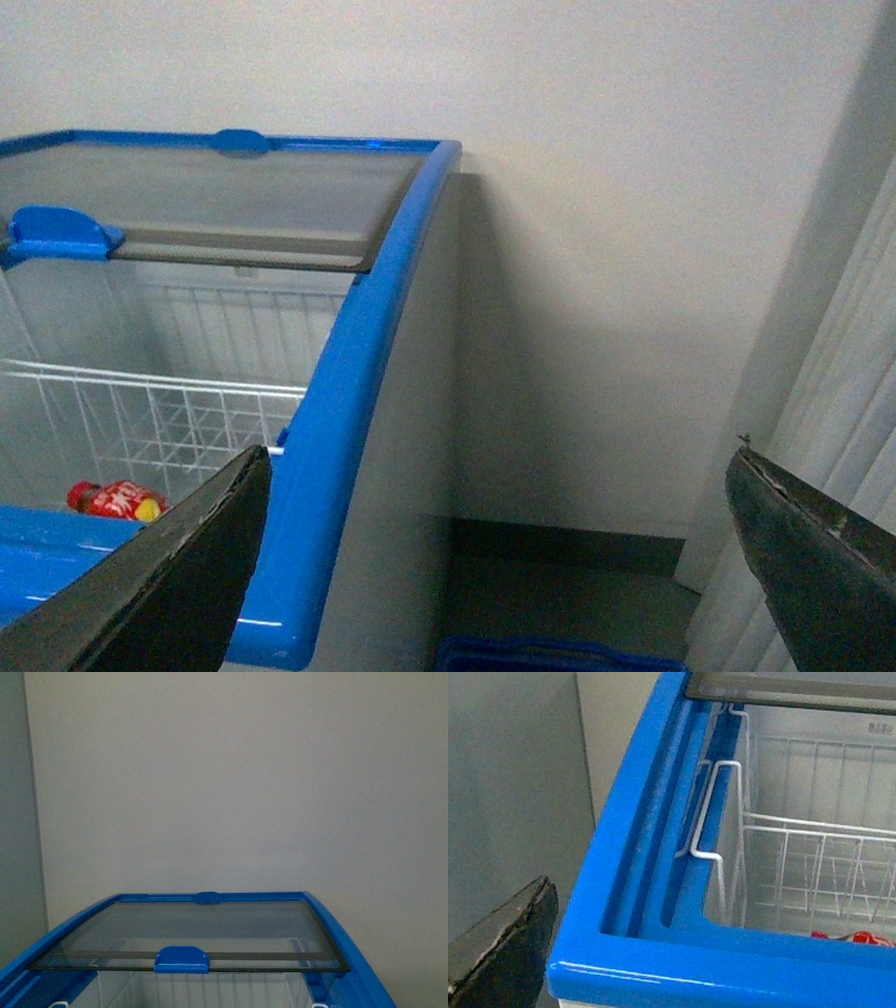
So is the fridge at 792,991 left of the fingers, or right of them? -> Right
How much more forward travel do the fingers need to be level with the fridge at 792,991 (cm)? A rough figure will do. -> 7 centimetres
